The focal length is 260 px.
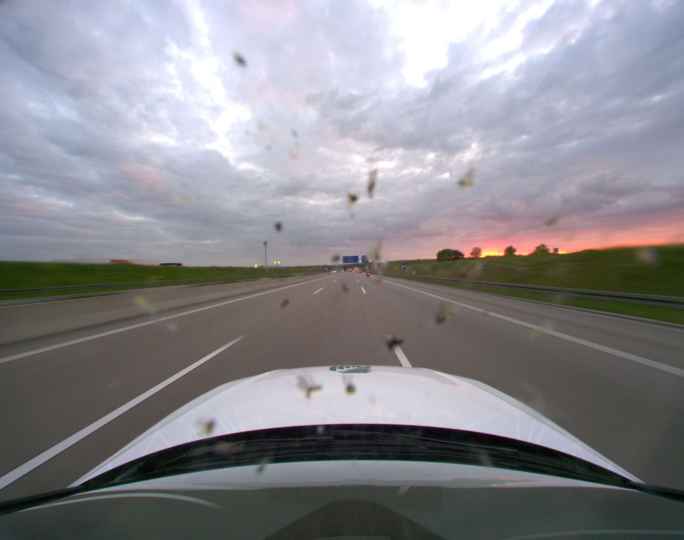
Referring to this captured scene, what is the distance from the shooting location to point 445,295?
1458 centimetres

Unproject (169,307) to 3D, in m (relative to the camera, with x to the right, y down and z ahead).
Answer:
(-7.15, 1.57, 10.34)

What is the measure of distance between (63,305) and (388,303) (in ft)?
34.6

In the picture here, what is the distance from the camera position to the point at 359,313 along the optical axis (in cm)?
907

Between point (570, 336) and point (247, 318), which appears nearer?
point (570, 336)

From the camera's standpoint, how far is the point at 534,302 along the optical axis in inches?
447

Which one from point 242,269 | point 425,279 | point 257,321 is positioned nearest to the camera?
point 257,321

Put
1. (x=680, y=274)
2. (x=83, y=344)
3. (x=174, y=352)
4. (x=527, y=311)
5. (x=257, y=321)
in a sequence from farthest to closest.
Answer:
(x=680, y=274), (x=527, y=311), (x=257, y=321), (x=83, y=344), (x=174, y=352)

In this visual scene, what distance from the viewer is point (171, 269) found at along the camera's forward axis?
4498cm

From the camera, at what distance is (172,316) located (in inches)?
351

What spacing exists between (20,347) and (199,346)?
3796 mm

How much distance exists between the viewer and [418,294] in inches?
611

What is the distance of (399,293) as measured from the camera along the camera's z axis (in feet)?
53.7

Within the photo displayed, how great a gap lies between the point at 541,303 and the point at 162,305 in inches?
611

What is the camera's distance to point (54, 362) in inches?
174

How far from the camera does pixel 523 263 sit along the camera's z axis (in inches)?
778

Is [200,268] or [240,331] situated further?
[200,268]

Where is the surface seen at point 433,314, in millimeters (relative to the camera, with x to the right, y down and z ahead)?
(2914, 1531, 8606)

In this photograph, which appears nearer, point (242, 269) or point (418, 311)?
point (418, 311)

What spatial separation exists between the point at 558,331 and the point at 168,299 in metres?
13.2

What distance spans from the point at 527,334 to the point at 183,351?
726 cm

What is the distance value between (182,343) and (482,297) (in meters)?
13.2

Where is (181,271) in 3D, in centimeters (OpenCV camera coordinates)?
(-3043, 56, 4705)
